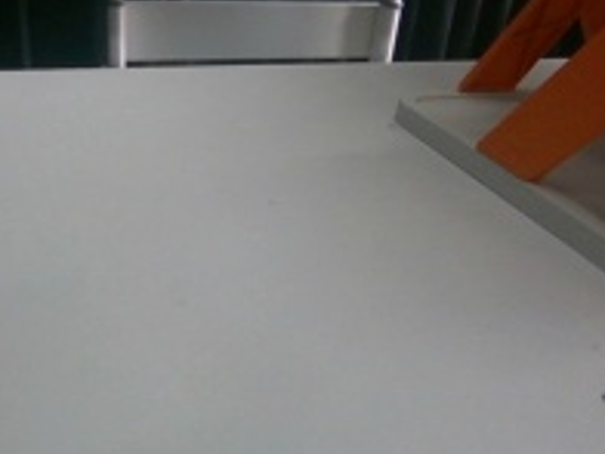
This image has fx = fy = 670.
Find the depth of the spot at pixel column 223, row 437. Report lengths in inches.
6.7 in, roughly.

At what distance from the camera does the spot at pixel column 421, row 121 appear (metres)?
That's 0.373 m.

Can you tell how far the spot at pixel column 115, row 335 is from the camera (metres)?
It's roughly 0.200 m from the lens.

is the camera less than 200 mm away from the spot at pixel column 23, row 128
No

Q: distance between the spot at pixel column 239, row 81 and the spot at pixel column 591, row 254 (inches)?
Best guess: 9.5 in.

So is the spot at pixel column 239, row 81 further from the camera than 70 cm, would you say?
No

